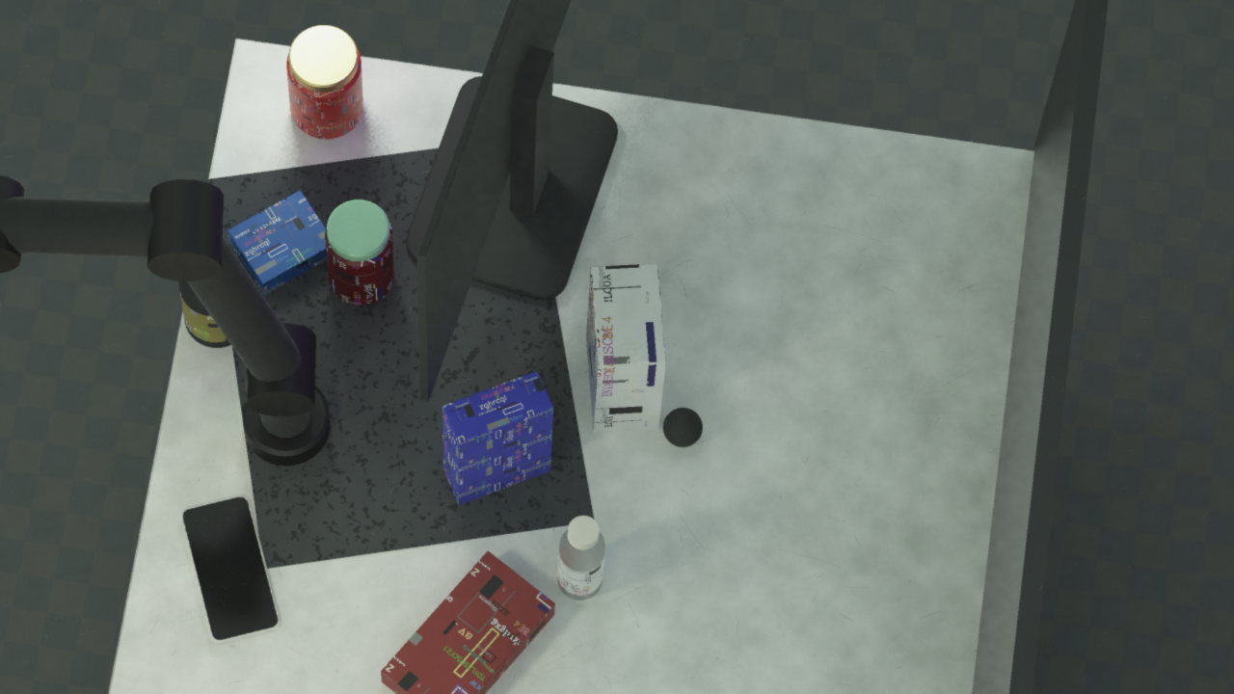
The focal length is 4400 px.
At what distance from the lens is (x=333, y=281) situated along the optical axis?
439.9cm

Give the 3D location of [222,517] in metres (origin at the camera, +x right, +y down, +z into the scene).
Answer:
(-0.389, 0.168, 4.328)

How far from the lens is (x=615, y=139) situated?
4497 millimetres

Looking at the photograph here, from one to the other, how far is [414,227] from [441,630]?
441mm

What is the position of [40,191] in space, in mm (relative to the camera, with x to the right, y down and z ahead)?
(-677, -183, 5156)

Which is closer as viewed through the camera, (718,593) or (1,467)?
(718,593)

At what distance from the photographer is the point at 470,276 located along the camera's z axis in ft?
14.193

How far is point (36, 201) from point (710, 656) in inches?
32.40

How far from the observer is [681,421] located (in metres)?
4.348

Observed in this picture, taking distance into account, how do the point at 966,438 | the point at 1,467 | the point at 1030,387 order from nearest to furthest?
the point at 1030,387, the point at 966,438, the point at 1,467

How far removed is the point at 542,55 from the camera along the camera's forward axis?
422.9 centimetres

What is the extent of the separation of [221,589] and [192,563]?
4.0cm

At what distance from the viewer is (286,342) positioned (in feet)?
13.663

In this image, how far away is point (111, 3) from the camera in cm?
525.3

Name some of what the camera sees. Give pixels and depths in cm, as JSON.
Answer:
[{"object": "jar", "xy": [360, 253], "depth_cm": 431.4}]

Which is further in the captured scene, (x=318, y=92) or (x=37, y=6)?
(x=37, y=6)

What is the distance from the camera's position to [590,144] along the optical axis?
4.493m

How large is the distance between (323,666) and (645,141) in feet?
2.136
